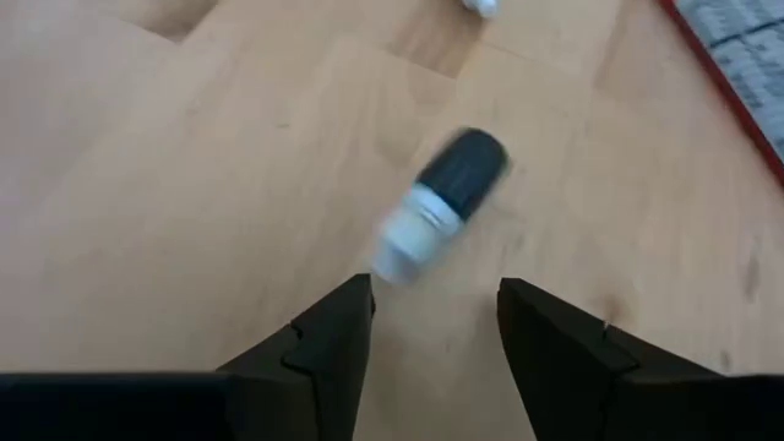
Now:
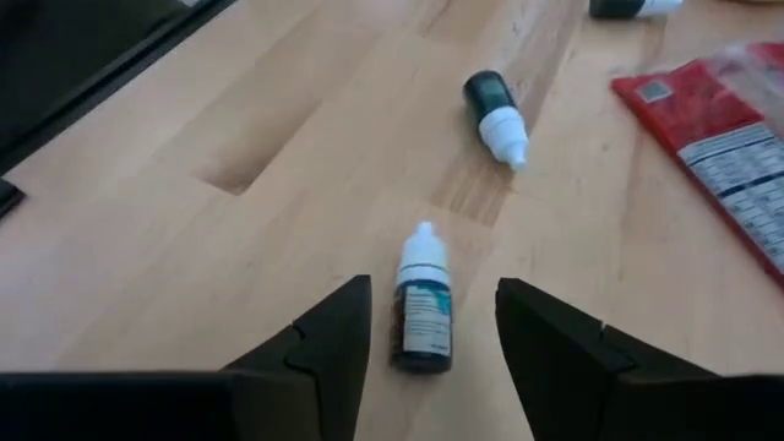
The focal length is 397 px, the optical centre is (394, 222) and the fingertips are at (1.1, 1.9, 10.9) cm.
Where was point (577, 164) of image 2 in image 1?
[557, 12]
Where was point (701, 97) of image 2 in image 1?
out of view
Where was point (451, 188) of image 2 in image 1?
[413, 35]
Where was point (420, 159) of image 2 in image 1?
[381, 5]
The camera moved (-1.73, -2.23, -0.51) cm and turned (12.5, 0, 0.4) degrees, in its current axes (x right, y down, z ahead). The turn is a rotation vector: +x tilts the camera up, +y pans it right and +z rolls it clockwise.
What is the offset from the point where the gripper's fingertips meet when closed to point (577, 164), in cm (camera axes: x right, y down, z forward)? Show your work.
Match in image 1: (557, 12)
Lens distortion: small
Without the rotation = (557, 12) rotated by (-12.5, 0, -0.4) degrees = (542, 112)
Shift in y = 112 - 164 = -52 px
Pixels from centre = 112 - 222 = -110 px
Depth = (focal length * move down - pixels from centre * move ahead) / shift = (397 * (-2.23) - (-110) * (-0.51)) / (-52) = (-885.31 - 56.1) / (-52) = -941.41 / (-52) = 18.1 cm
Right of the camera = (x - centre x) * depth / focal length = (577 - 394) * 18.1 / 397 = 8.3 cm
Down from the camera = (y - centre y) * depth / focal length = (164 - 222) * 18.1 / 397 = -2.6 cm
From the fingertips = (right, down, depth) - fingertips = (8.3, -2.6, 18.1) - (1.1, 1.9, 10.9) = (7.2, -4.5, 7.2) cm
Is that point where the fingertips would close? no
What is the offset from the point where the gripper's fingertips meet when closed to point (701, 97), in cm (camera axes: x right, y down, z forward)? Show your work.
Match in image 1: out of view, so can't triangulate
Depth ≈ 18.7 cm
Right of the camera ≈ 14.7 cm
Down from the camera ≈ -6.0 cm
From the fingertips = (right, down, depth) - fingertips = (14.7, -6.0, 18.7) - (1.1, 1.9, 10.9) = (13.6, -7.9, 7.8) cm
Is that point where the fingertips would close? no
